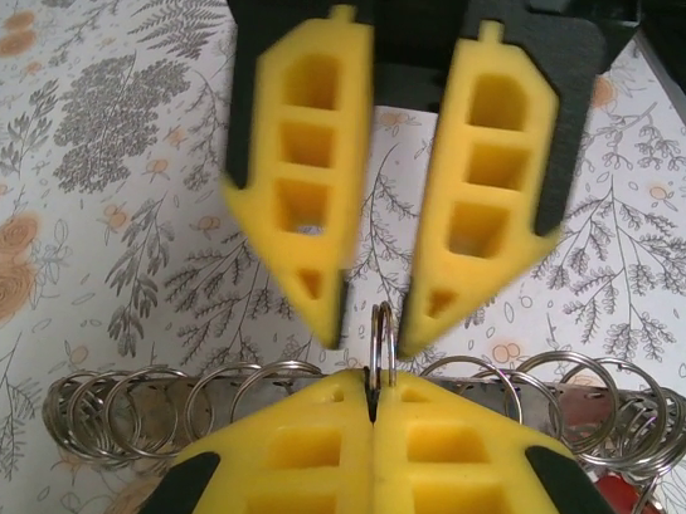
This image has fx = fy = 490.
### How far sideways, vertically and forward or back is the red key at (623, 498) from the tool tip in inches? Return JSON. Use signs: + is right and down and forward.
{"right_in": 3.8, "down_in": 4.0, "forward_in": 1.9}

